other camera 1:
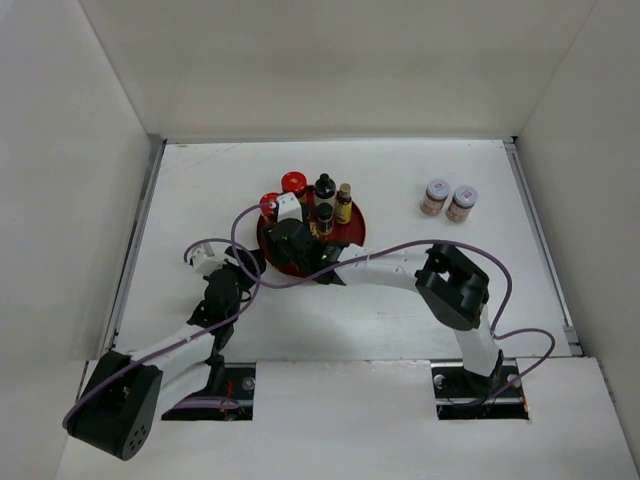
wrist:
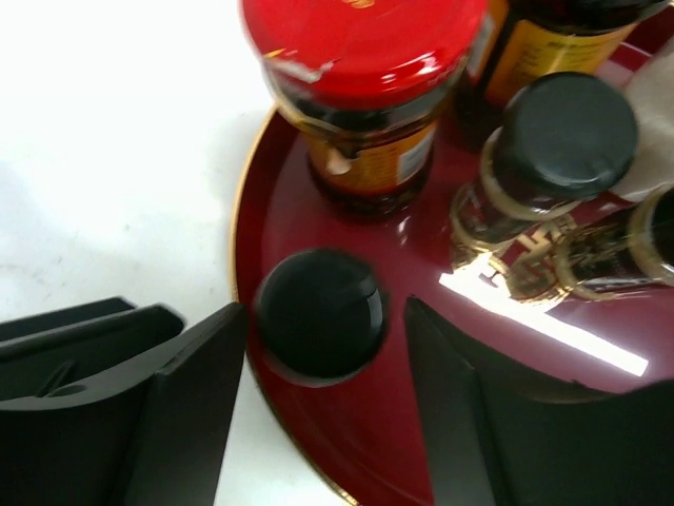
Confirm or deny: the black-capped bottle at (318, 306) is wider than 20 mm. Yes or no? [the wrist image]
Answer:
yes
